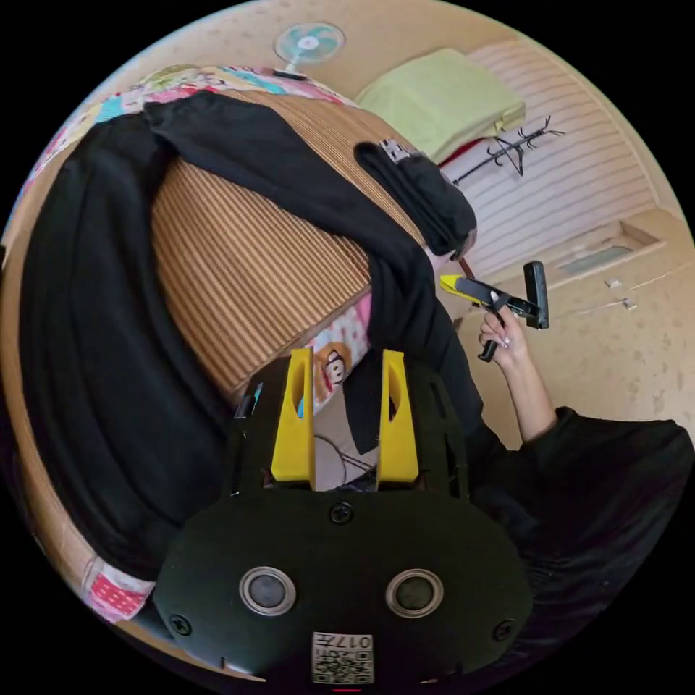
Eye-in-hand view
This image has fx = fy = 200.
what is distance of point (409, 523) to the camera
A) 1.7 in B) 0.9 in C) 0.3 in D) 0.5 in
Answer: A
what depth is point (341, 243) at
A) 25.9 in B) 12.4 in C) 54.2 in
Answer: B
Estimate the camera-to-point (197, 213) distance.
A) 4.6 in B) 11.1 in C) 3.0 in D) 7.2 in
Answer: D
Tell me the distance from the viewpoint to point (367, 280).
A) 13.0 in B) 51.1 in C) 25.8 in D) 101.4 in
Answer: A
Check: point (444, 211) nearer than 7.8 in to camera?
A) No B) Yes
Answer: A
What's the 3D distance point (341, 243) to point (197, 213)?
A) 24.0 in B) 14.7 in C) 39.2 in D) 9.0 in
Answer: D
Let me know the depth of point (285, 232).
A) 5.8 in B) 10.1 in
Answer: B
